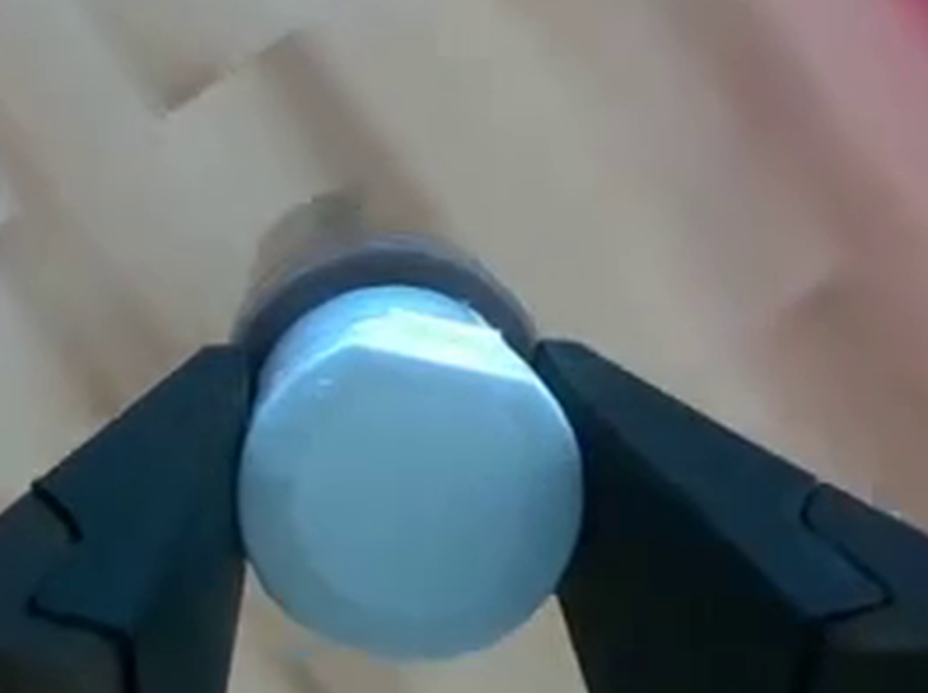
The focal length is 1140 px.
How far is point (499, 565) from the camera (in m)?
0.09
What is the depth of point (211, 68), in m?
0.29
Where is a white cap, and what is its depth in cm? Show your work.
Pixel: (407, 495)
Opposite edges: (243, 472), (579, 472)
Size in the image = 579 - 243 = 336 px
Actual size ~ 2.6 cm
Distance from the camera = focal length * actual size / size in the image = 1140 * 2.6 / 336 = 8.8 cm
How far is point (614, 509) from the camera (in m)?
0.08
